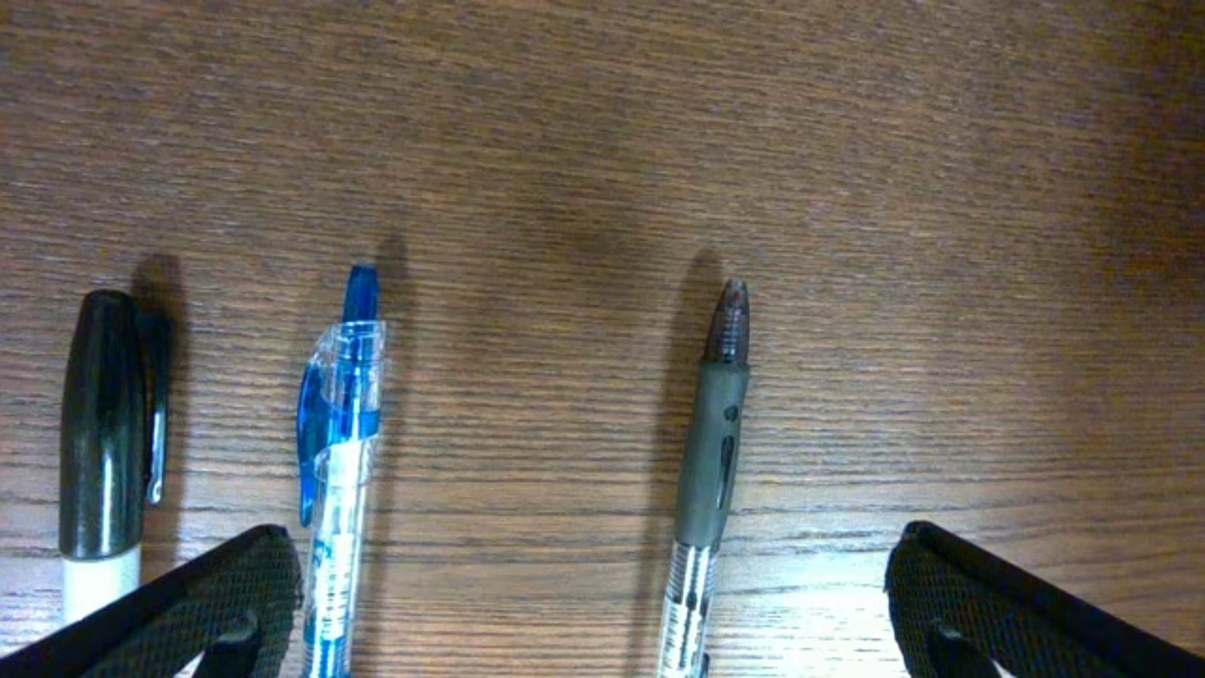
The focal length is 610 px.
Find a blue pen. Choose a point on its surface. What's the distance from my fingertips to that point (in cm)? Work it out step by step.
Where the fingertips would meet: pixel (597, 556), depth: about 9.5 cm
Blue pen: pixel (345, 370), depth: about 11.6 cm
Ahead = object depth - fingertip depth = 11.6 - 9.5 = 2.1 cm
Right of the fingertips: about -4.8 cm
Down from the fingertips: about -2.8 cm
Straight-line distance = sqrt(ahead^2 + right^2 + down^2) = sqrt(2.1^2 + (-4.8)^2 + (-2.8)^2) = 5.9 cm
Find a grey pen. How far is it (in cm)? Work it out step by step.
Location: (712, 439)
Opposite edges: (679, 475), (733, 483)
Size in the image = sqrt((733 - 679)^2 + (483 - 475)^2) = 55 px
Physical size: about 1.1 cm
Depth = focal length * physical size / size in the image = 610 * 1.1 / 55 = 12.2 cm
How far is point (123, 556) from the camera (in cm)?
11.8
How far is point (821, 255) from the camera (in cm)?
13.2
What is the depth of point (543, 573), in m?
0.138
